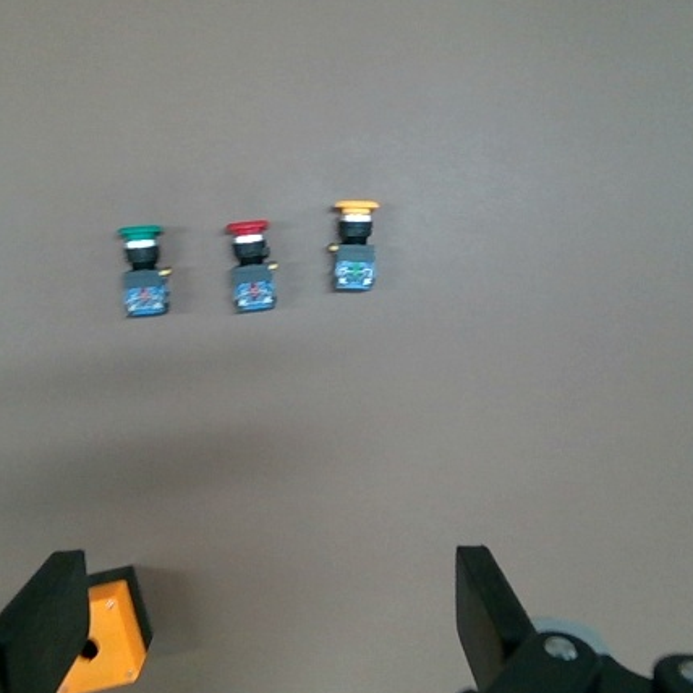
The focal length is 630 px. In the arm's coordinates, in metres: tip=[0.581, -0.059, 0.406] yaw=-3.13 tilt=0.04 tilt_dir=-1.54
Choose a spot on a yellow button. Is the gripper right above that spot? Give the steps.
Yellow button: at (355, 248)
Where the gripper would land: (297, 360)
Error right in the image ≈ 0.052 m
Error up in the image ≈ 0.100 m
Image right, in the arm's axes = (cos(yaw), sin(yaw)) = (cos(-3.13), sin(-3.13)) = (-1.000, -0.012)
Image up, in the arm's axes = (-sin(yaw), cos(yaw)) = (0.012, -1.000)
Move = error right × image right + error up × image up = 0.052 × (-1.000, -0.012) + 0.100 × (0.012, -1.000) = (-0.051, -0.101) m
Goal = tip + move = (0.581, -0.059) + (-0.051, -0.101) = (0.530, -0.160) m
Distance to move = √((-0.051)² + (-0.101)²) = 0.113 m
Lined up (within 0.02 m)? 0.113 ≥ 0.02, so no
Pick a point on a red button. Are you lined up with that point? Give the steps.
Red button: at (250, 266)
Where the gripper would land: (297, 360)
Error right in the image ≈ -0.039 m
Error up in the image ≈ 0.086 m
Image right, in the arm's axes = (cos(yaw), sin(yaw)) = (cos(-3.13), sin(-3.13)) = (-1.000, -0.012)
Image up, in the arm's axes = (-sin(yaw), cos(yaw)) = (0.012, -1.000)
Move = error right × image right + error up × image up = -0.039 × (-1.000, -0.012) + 0.086 × (0.012, -1.000) = (0.040, -0.086) m
Goal = tip + move = (0.581, -0.059) + (0.040, -0.086) = (0.621, -0.145) m
Distance to move = √(0.040² + (-0.086)²) = 0.095 m
Lined up (within 0.02 m)? 0.095 ≥ 0.02, so no
